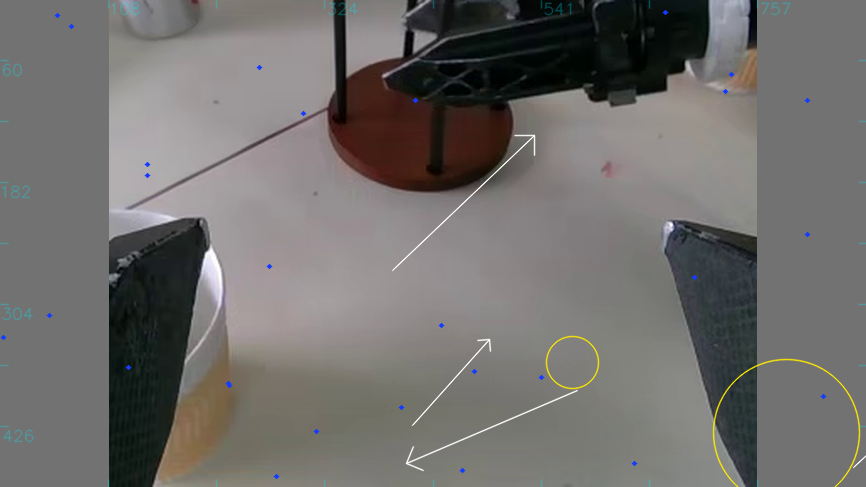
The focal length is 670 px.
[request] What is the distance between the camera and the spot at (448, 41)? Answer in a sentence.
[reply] The camera is separated from the spot at (448, 41) by 0.239 m.
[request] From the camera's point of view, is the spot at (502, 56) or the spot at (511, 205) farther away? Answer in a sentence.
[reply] Seen from the camera, of the spot at (511, 205) and the spot at (502, 56) the further one is the spot at (511, 205).
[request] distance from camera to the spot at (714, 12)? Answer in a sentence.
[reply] Looking through the camera, the spot at (714, 12) is about 0.225 m away.
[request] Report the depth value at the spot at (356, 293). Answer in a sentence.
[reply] Along the camera's viewing axis, the spot at (356, 293) is 0.304 m out.
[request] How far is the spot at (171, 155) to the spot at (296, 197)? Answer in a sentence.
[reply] A straight line from the spot at (171, 155) to the spot at (296, 197) would be 0.077 m long.
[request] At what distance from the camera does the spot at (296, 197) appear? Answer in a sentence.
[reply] The camera sees the spot at (296, 197) at a depth of 0.336 m.
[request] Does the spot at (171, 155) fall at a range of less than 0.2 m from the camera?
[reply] Nope
